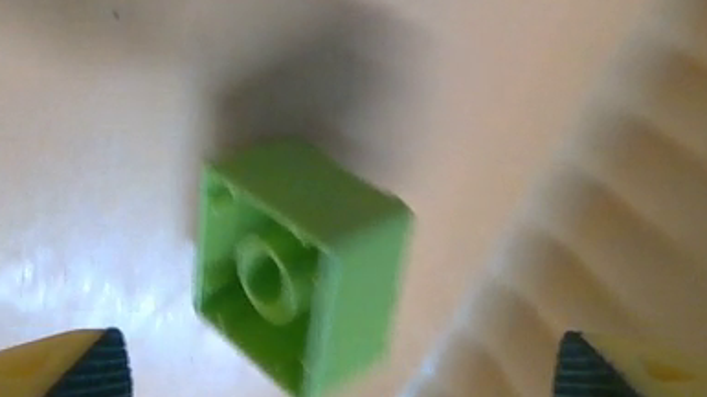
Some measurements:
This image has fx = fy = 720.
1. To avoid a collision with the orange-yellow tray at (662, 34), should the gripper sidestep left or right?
Left
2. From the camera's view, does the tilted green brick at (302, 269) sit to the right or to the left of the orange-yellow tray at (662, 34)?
Left
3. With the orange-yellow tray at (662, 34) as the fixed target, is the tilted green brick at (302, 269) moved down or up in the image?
Up
